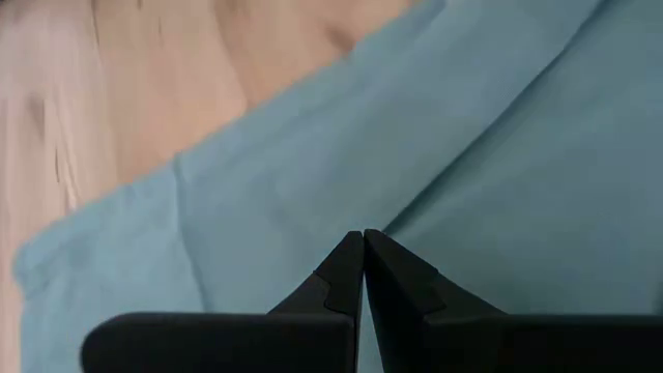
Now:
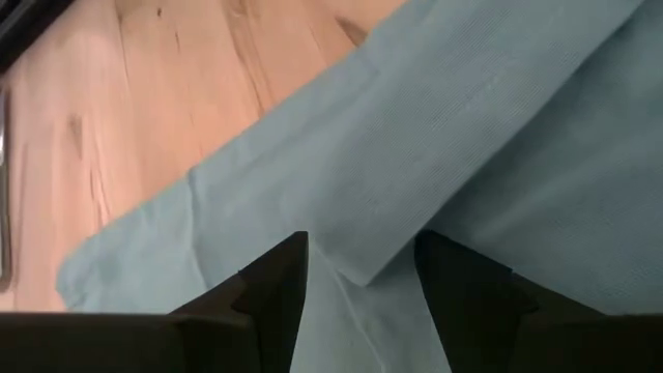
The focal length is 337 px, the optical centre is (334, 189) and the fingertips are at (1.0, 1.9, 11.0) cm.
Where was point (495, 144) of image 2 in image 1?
[465, 142]
